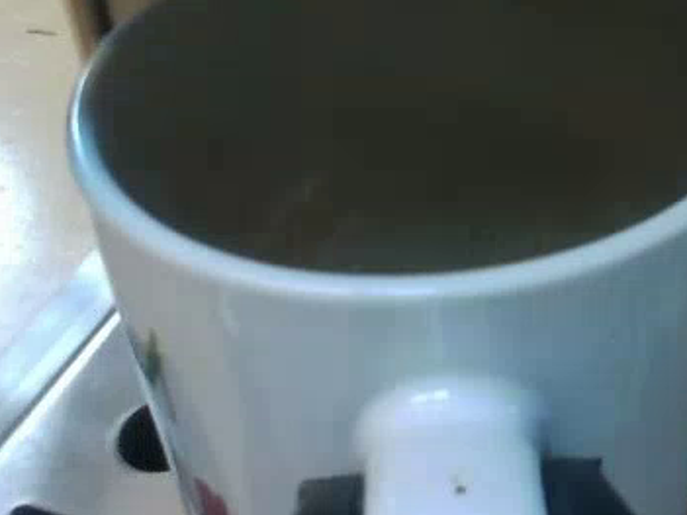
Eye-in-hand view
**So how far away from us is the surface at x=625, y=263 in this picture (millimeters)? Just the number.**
110

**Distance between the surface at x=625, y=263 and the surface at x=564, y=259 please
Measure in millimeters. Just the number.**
6

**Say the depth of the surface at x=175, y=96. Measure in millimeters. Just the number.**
156

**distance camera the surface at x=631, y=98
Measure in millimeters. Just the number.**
160

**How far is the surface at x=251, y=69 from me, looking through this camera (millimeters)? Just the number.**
164

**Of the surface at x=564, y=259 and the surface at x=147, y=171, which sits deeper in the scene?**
surface at x=147, y=171

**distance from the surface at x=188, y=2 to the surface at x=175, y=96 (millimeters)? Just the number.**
12

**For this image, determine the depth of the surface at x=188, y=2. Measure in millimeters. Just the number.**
156

